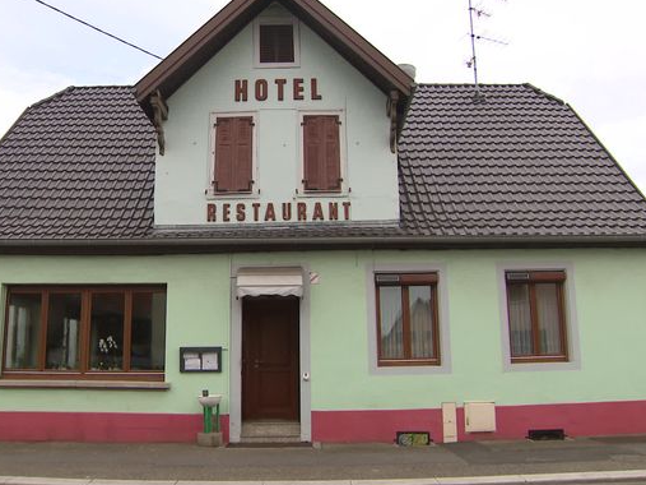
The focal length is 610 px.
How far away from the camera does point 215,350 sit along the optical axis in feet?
33.1

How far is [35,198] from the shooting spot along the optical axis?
36.6ft

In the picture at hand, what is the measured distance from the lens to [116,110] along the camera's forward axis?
1350cm

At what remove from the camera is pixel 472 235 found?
10.3 meters

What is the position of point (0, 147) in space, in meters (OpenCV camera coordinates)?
(-6.65, -1.96, 12.37)

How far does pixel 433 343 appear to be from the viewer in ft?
34.5

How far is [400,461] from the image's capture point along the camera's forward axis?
8.77 m

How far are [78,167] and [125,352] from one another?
3.90m

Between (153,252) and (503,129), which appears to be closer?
(153,252)

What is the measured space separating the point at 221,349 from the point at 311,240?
2353 millimetres

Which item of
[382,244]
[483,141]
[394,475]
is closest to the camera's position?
[394,475]

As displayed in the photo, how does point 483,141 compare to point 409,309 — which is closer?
point 409,309

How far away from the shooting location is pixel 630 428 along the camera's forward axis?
10421 mm

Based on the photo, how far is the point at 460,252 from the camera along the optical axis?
34.7 feet

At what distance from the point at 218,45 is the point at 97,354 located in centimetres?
589

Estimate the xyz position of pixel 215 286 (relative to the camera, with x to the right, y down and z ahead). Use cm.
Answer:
(-182, 75, 1029)

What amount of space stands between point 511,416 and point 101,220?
7.80m

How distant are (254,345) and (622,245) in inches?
261

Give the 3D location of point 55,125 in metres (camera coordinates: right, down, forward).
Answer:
(-5.78, -2.52, 12.99)

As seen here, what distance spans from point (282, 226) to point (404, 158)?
10.4ft

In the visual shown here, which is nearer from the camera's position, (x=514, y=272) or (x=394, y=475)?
(x=394, y=475)

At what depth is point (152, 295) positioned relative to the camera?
34.7 ft

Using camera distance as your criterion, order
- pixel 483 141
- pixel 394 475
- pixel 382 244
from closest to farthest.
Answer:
pixel 394 475, pixel 382 244, pixel 483 141
